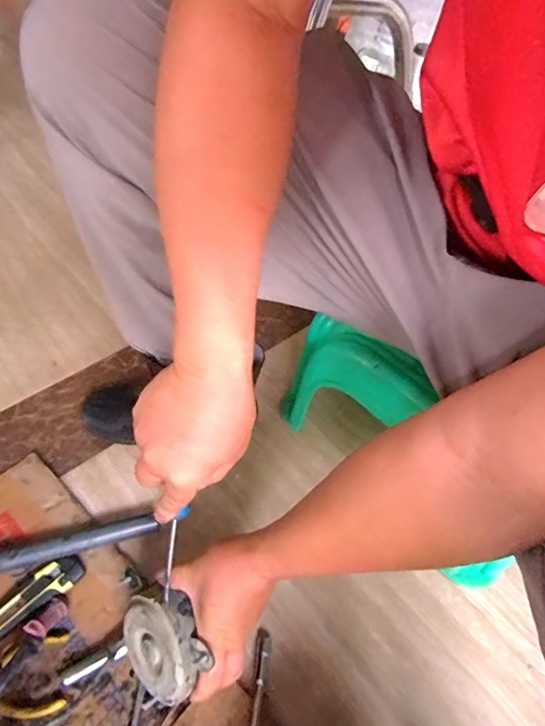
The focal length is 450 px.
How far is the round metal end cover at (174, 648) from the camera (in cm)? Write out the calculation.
Edge pixels: (136, 595), (179, 706)
Real span ≈ 11.7 cm
Span in pixels = √((179 − 136)² + (706 − 595)²) = 119 px
Depth = focal length × real span / span in pixels = 450 × 11.7 / 119 = 44.2 cm
